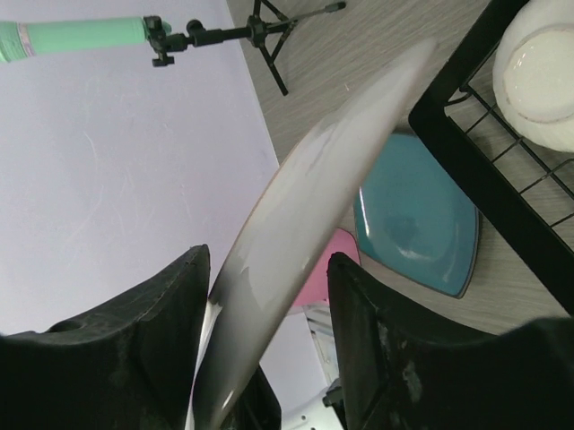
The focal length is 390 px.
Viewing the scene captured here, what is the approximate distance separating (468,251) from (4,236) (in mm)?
659

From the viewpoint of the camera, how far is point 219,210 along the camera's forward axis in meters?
0.76

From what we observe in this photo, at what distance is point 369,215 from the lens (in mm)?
522

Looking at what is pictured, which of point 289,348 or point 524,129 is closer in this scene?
point 524,129

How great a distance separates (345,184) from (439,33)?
35.1 cm

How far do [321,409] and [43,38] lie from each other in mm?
565

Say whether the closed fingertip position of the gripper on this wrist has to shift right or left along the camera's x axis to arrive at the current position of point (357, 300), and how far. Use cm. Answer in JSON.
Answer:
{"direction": "right", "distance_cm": 2.5}

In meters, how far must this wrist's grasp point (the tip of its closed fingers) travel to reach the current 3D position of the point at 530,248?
0.26

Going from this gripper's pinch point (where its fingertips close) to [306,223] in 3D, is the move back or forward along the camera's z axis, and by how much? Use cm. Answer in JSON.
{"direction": "back", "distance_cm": 4.6}

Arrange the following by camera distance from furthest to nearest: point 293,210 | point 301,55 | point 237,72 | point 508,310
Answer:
point 237,72 > point 301,55 > point 508,310 > point 293,210

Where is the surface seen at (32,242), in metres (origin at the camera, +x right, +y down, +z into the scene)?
(-0.410, 0.044, 0.607)

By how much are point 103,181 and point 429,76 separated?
53.9cm

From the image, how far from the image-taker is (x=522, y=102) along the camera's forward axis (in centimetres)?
24.7

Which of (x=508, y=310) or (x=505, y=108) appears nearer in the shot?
(x=505, y=108)

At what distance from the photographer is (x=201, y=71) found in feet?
2.47

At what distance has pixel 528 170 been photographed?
1.124 ft

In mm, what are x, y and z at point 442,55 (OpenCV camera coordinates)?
(152, -156, 383)

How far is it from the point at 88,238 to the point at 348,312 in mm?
646

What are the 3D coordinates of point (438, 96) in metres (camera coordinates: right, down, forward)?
(0.133, -0.105, 0.345)

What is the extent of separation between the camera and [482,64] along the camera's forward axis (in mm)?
350

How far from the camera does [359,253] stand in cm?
61.0

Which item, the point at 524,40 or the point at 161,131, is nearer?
the point at 524,40

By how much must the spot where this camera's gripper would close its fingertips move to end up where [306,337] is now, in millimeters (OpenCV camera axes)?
(49, 248, 689)

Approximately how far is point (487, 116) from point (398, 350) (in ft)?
1.18

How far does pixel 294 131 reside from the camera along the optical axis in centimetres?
64.9

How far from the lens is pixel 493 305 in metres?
0.42

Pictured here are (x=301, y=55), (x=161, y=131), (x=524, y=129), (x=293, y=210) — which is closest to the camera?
(x=293, y=210)
